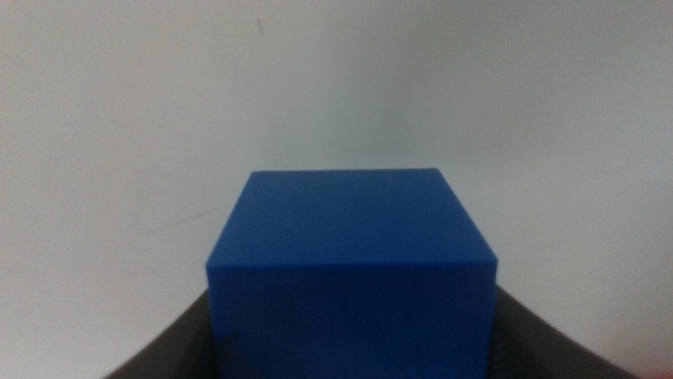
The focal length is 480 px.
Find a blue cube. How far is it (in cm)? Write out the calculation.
Pixel: (351, 264)
Edge pixels: (207, 273), (494, 273)
Span in pixels = 494 - 207 = 287 px
Actual span ~ 5.9 cm
Distance from the camera = focal length * actual span / span in pixels = 480 * 5.9 / 287 = 9.9 cm
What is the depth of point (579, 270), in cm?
19.0
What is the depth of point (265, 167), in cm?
17.7
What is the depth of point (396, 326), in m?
0.10
